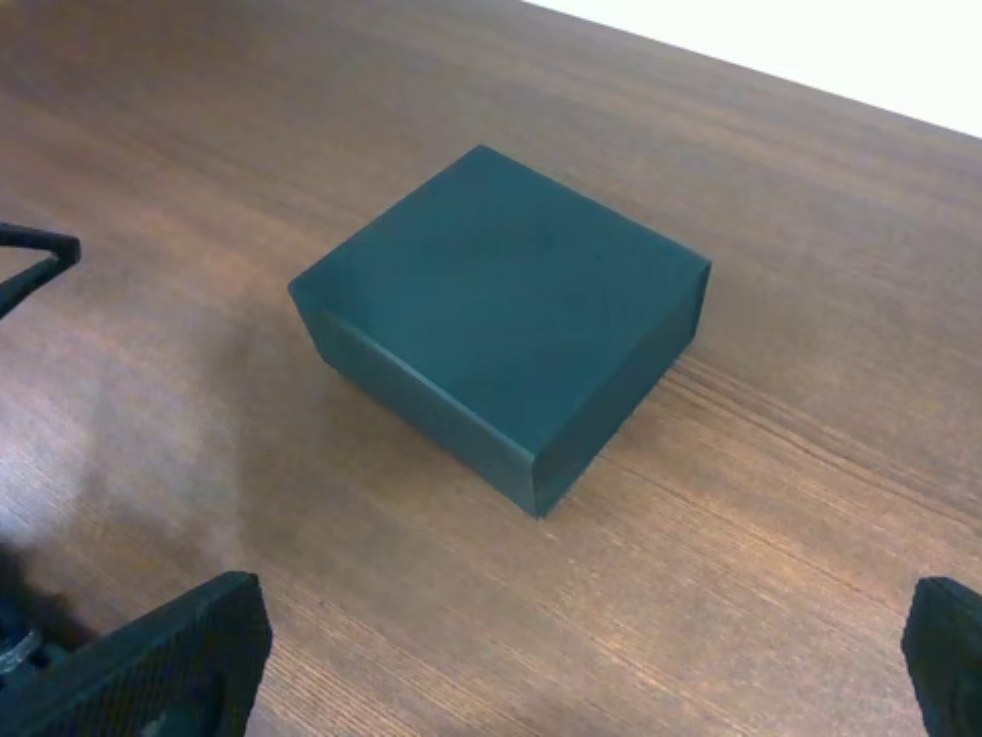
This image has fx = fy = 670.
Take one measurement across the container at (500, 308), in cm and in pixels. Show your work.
Actual size ~ 21.6 cm
Opposite edges: (384, 213), (639, 402)
Size in the image = sqrt((639 - 384)**2 + (402 - 213)**2) = 317 px
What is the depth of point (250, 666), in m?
0.091
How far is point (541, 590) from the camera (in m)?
0.393
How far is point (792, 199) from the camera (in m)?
0.596
